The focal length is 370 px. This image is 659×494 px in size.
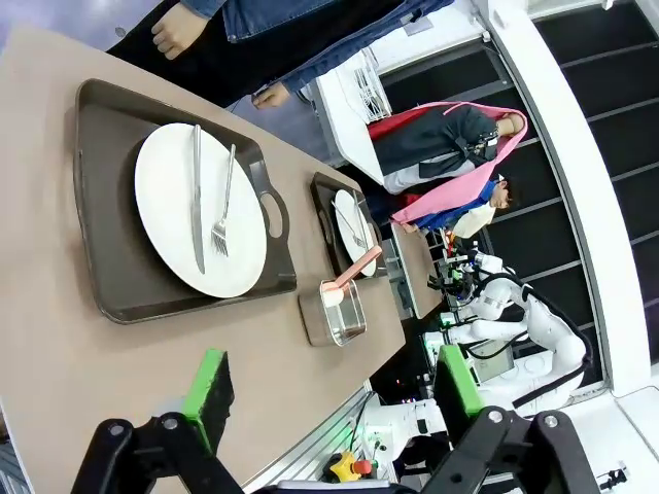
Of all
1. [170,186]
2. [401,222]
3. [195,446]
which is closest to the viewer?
[195,446]

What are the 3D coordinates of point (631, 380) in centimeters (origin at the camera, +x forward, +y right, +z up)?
(347.4, 390.5, -164.3)

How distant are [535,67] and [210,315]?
17.853ft

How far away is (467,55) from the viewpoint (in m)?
4.859

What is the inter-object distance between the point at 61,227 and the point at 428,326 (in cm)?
221.8

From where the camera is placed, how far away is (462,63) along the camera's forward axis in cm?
490.8

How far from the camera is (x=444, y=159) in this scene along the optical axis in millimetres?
2021

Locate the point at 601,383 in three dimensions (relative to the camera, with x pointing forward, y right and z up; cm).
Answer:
(379.3, 360.9, -172.6)

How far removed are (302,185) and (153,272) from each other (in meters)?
0.517

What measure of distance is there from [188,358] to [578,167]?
505.2 cm

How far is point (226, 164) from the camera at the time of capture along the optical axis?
576 millimetres

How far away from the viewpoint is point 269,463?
1.526 ft

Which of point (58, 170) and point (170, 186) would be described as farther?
point (170, 186)

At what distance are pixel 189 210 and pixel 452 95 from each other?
542.2cm

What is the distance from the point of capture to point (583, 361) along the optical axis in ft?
2.819

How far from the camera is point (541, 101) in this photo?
417.0 centimetres

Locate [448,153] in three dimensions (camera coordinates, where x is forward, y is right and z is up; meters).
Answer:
(2.011, 0.682, 0.565)

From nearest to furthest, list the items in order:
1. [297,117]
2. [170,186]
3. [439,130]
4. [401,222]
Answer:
[170,186] < [439,130] < [401,222] < [297,117]

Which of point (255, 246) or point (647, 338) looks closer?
point (255, 246)

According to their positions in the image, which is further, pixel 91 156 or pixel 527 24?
pixel 527 24

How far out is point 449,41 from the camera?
4771 millimetres

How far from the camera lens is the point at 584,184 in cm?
394.0

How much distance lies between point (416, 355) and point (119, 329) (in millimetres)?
1983
